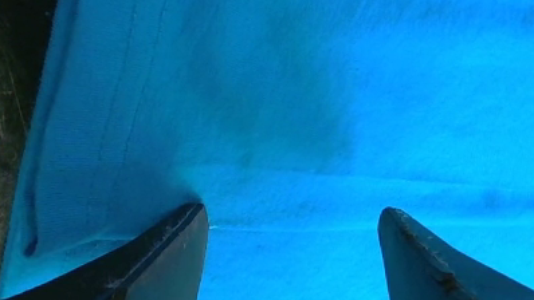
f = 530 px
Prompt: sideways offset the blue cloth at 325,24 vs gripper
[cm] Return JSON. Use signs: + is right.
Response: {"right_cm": 0.9}

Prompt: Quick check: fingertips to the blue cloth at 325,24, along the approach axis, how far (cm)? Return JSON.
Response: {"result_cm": 3.3}

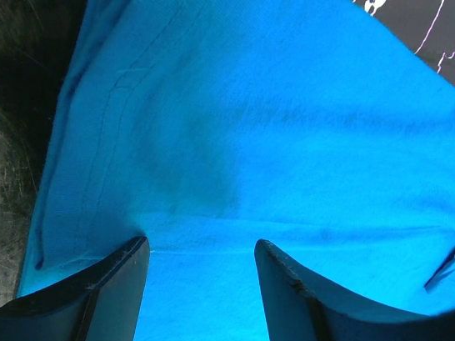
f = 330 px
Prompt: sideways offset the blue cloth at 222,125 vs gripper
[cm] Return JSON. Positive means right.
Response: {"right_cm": 0.9}

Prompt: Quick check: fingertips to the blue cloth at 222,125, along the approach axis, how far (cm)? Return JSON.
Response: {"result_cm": 3.3}

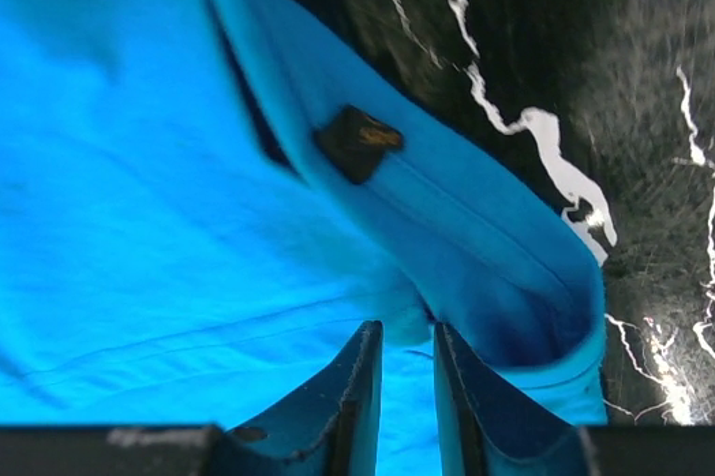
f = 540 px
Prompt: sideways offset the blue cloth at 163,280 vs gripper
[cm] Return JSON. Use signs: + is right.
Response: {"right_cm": -7.4}

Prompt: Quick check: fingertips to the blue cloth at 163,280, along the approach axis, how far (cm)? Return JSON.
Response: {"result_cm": 2.0}

